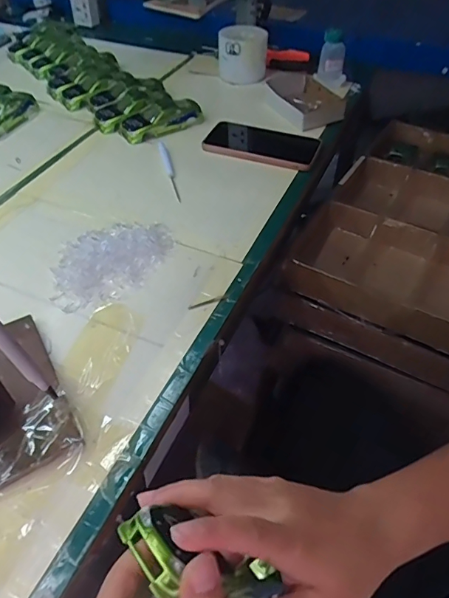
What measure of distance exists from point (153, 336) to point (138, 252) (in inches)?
4.33

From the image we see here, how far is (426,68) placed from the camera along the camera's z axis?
2.679 ft

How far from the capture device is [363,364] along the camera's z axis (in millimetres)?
583

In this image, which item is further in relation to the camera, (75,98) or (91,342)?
(75,98)

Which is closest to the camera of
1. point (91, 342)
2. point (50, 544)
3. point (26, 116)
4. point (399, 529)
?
point (399, 529)

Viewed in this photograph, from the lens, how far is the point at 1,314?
1.454ft

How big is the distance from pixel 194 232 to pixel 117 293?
0.121 m

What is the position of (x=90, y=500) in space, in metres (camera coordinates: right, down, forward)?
(-0.096, 0.145, 0.327)

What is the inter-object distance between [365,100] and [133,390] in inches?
43.63

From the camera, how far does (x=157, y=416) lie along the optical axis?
14.65 inches

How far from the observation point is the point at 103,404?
379 mm

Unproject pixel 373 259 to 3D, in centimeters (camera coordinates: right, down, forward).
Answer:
(20.8, -5.5, 63.4)

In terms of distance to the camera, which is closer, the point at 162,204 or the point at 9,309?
the point at 9,309

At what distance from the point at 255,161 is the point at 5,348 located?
18.10 inches

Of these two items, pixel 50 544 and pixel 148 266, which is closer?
pixel 50 544

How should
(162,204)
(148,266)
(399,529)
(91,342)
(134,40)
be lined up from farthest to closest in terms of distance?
1. (134,40)
2. (162,204)
3. (148,266)
4. (91,342)
5. (399,529)

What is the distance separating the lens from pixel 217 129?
0.661 meters

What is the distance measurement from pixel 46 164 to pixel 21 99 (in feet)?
0.485

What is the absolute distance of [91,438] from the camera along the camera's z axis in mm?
359

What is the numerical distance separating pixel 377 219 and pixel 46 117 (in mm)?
529

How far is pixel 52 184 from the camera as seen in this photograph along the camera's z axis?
1.956ft

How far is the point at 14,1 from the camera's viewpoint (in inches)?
41.27

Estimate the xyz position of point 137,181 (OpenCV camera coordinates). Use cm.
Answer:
(-11.3, -15.2, 59.1)
